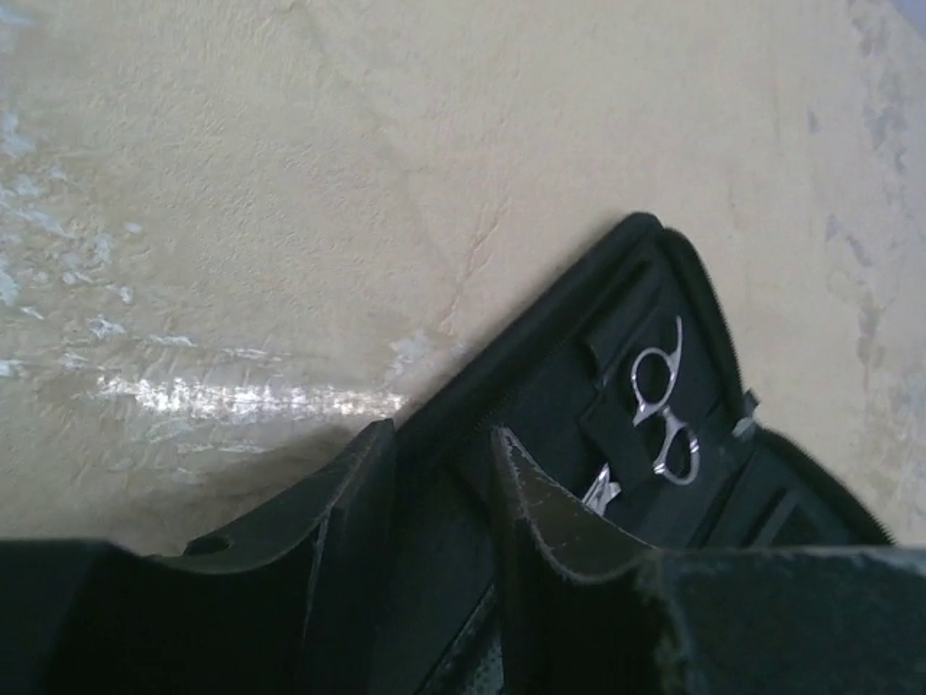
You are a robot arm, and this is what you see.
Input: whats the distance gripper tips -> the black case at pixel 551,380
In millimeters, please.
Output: 58 mm
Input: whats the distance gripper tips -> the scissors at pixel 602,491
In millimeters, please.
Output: 77 mm
